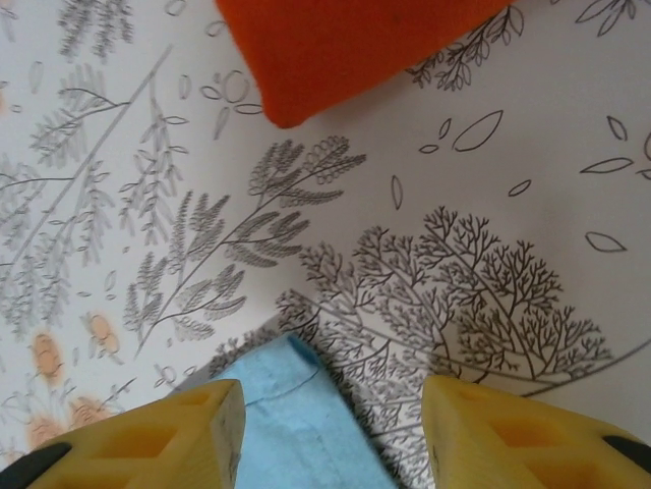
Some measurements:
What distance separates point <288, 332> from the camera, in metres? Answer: roughly 0.111m
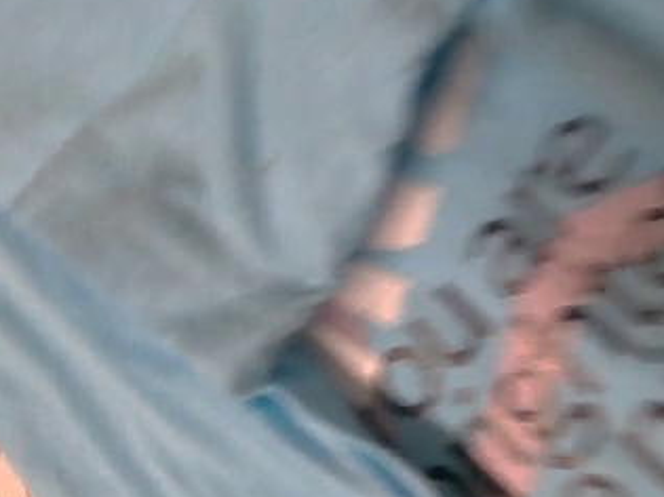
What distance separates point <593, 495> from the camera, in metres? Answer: roughly 0.140m
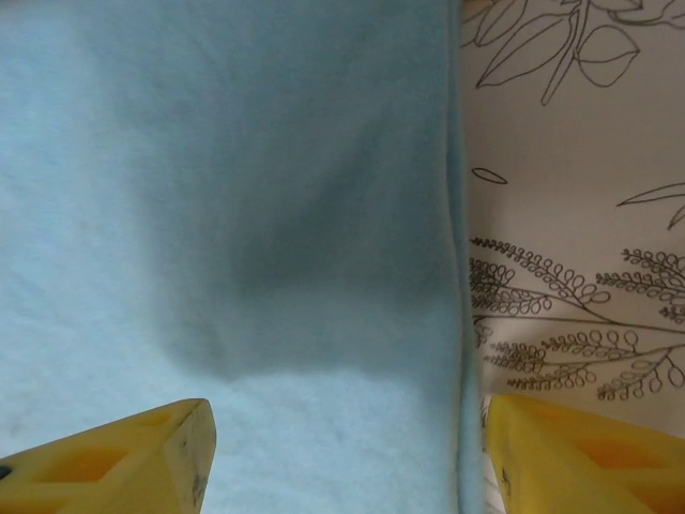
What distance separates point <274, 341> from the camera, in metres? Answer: roughly 0.107m
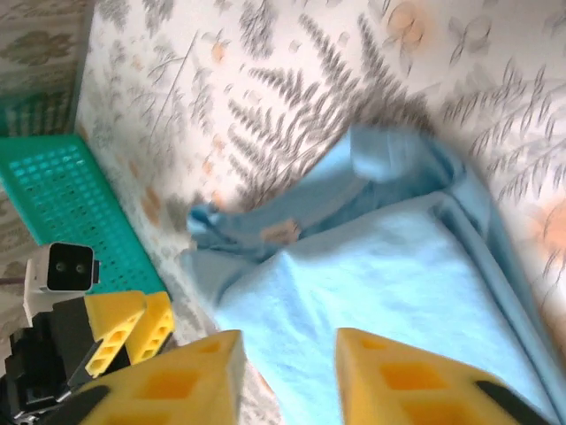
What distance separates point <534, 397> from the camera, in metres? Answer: roughly 0.125m
